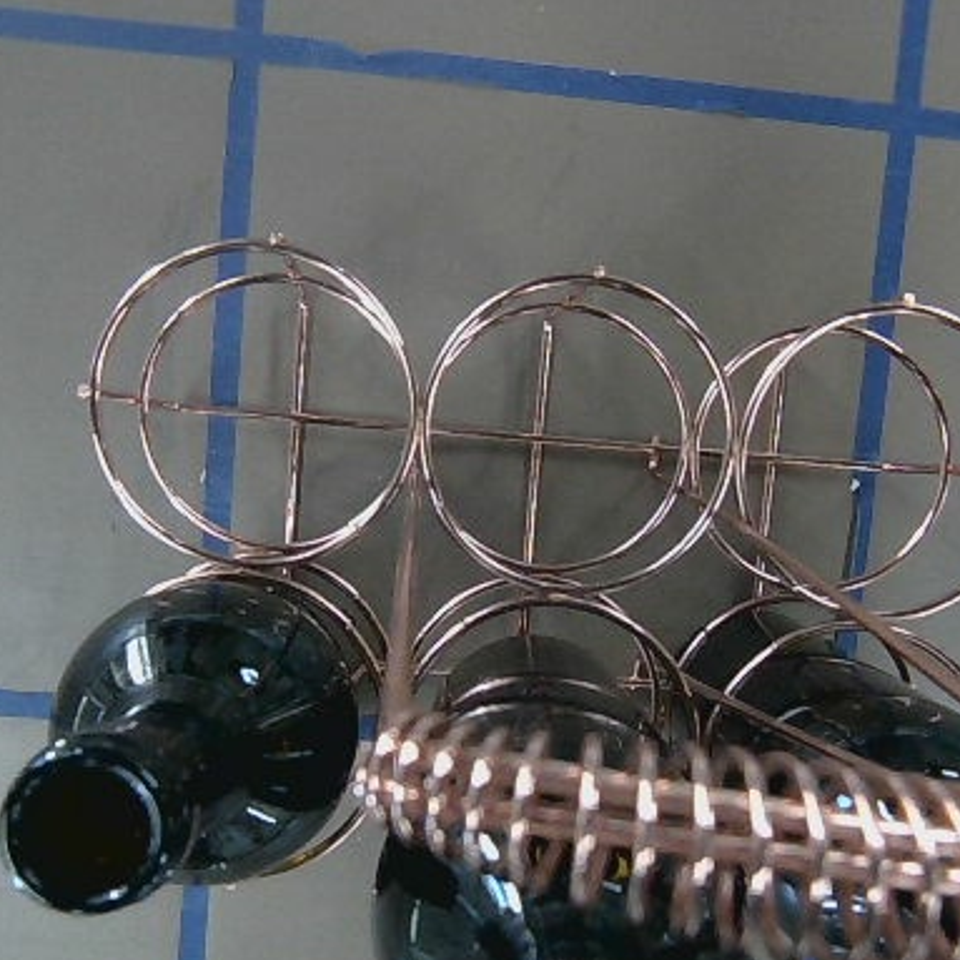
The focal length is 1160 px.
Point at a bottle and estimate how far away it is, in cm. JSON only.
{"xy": [194, 765], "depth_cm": 19.3}
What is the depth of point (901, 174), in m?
0.418
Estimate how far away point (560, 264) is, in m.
0.415
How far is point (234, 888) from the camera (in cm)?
43.7
